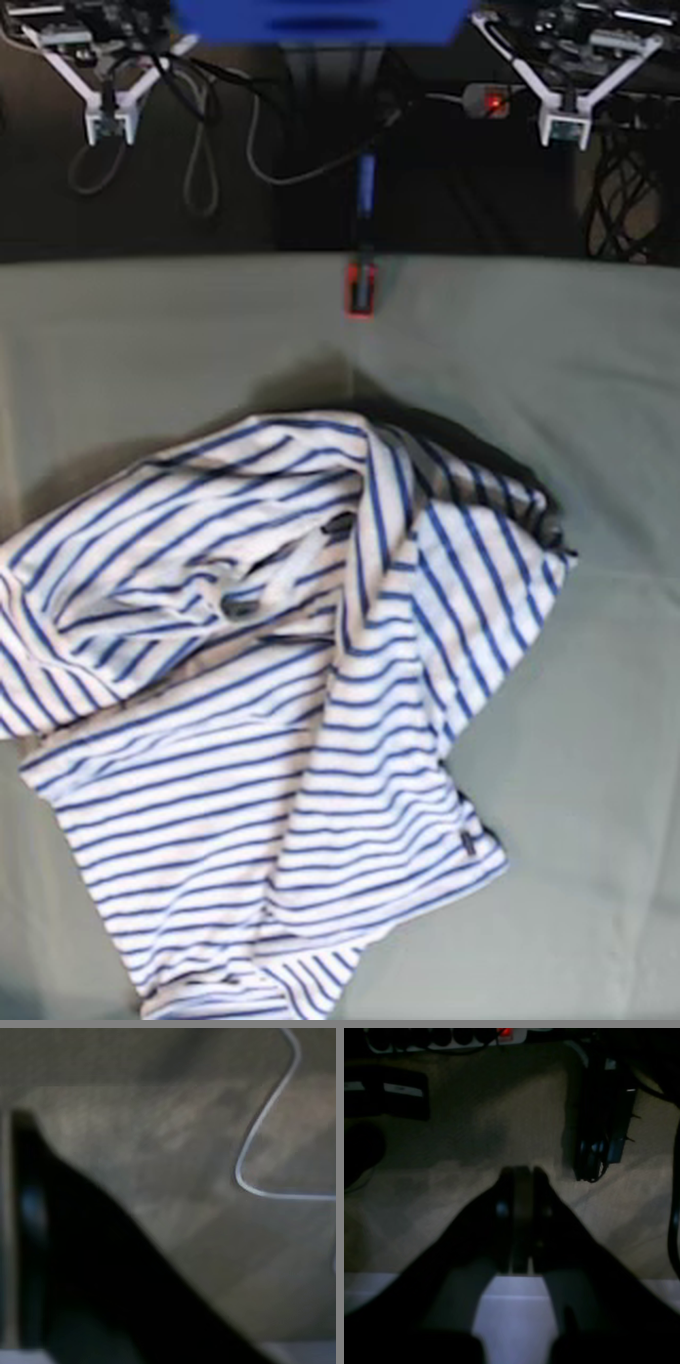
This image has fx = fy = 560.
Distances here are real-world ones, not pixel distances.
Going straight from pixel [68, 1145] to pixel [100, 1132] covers 4.8 centimetres.
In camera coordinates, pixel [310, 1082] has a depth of 85.2 centimetres.
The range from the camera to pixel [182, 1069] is 77.5 centimetres.
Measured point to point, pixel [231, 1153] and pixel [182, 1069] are 17.8 centimetres apart.
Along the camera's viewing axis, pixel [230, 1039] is 76.5 centimetres out.
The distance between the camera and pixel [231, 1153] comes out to 90.2 centimetres.
